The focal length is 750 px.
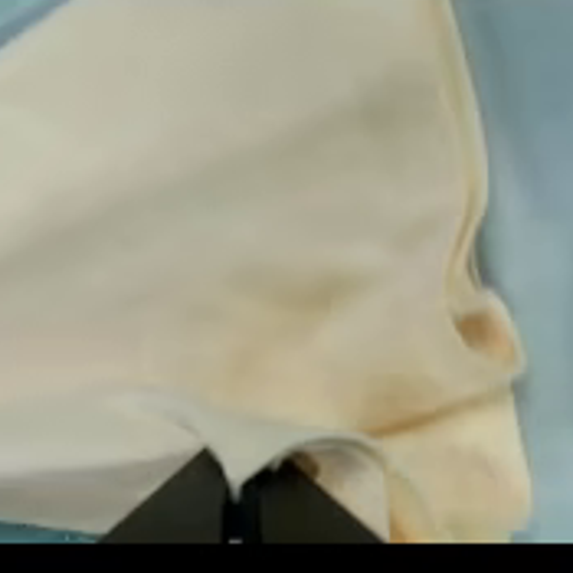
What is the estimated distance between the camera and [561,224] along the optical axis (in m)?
0.204

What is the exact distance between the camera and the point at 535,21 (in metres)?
0.195

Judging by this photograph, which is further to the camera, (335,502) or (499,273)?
(499,273)

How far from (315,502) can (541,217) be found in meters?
0.105

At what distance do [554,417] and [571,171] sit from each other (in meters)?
0.070

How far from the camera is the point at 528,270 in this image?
0.696 ft

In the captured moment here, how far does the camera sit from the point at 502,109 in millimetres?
205

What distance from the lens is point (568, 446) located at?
0.220 metres

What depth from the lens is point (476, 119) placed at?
0.210 metres

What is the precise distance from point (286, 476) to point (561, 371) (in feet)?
0.310

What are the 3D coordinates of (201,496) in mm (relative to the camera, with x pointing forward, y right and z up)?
(149, -17, -42)

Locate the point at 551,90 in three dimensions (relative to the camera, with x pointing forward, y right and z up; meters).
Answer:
(0.197, 0.066, 0.049)

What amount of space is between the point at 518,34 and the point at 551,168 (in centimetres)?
3.5

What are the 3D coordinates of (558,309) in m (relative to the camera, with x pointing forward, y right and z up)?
(0.211, 0.074, -0.006)

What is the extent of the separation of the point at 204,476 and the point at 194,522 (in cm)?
2.3

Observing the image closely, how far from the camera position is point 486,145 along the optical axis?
8.28 inches

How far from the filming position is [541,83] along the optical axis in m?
0.198

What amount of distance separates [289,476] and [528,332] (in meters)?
0.091

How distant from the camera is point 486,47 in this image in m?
0.203
